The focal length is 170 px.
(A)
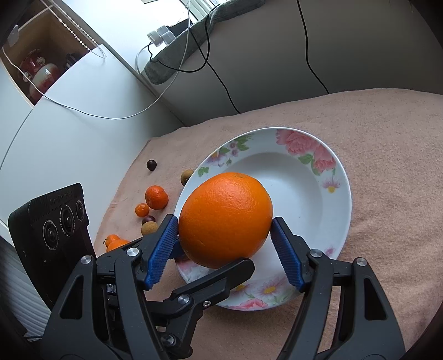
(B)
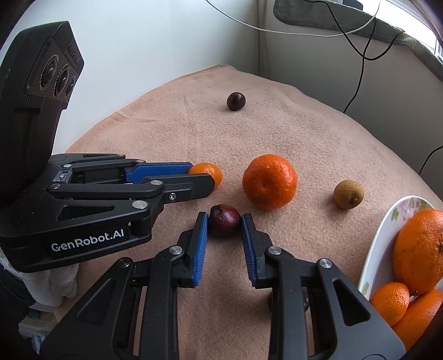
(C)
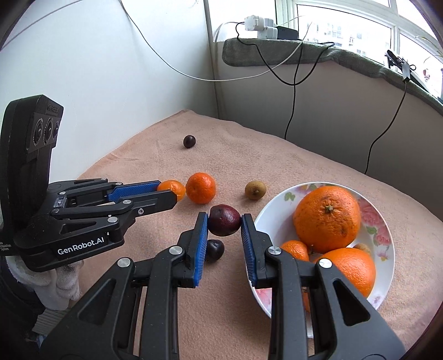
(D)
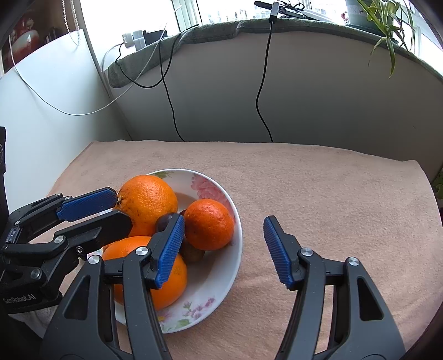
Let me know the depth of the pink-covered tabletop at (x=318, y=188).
Approx. 176 mm
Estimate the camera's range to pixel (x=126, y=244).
Approx. 107 mm
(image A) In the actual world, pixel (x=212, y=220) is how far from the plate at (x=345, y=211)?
Approx. 89 mm
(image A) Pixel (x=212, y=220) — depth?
Approx. 96 mm
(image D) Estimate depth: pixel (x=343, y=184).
Approx. 171 mm
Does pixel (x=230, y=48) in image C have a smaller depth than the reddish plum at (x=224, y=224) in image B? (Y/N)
N
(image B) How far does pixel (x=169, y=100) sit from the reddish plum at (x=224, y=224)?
Approx. 218 mm
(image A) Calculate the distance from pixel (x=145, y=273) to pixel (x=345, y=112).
Approx. 246 mm
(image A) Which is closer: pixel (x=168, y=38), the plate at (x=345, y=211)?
The plate at (x=345, y=211)
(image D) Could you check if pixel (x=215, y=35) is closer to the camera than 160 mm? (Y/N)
N
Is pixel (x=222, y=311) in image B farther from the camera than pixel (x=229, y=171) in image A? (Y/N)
N
